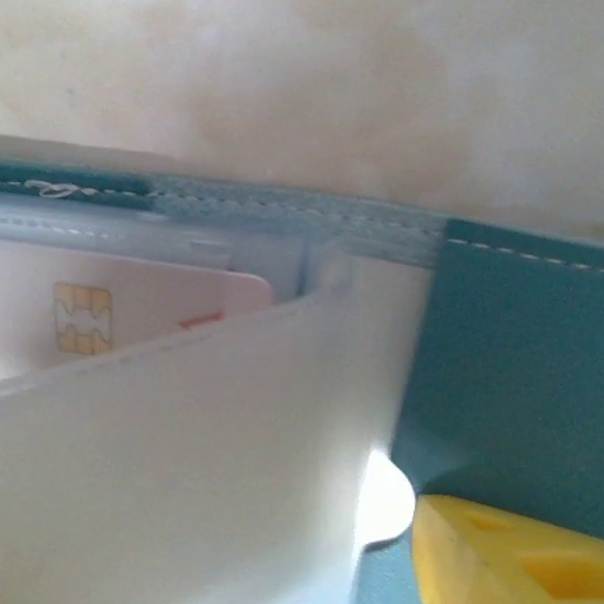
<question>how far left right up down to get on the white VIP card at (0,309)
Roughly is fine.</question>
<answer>42 mm to the left, 33 mm up</answer>
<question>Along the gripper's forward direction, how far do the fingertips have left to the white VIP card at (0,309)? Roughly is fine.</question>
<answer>15 mm</answer>
